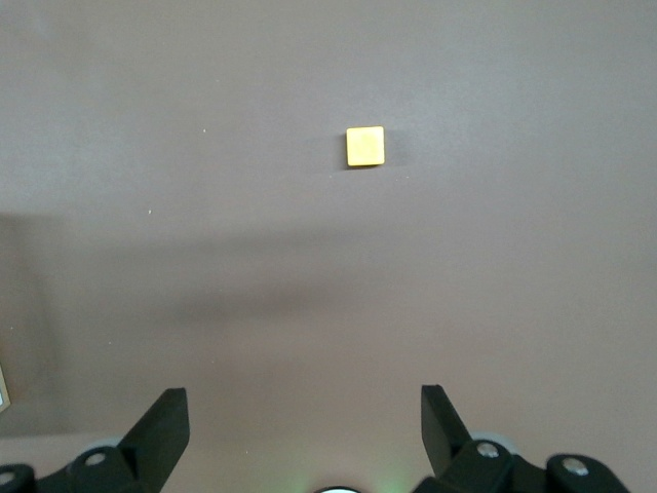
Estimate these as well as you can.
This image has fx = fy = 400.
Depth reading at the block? Close to 56.3 centimetres.
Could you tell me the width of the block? The block: about 5.7 centimetres.
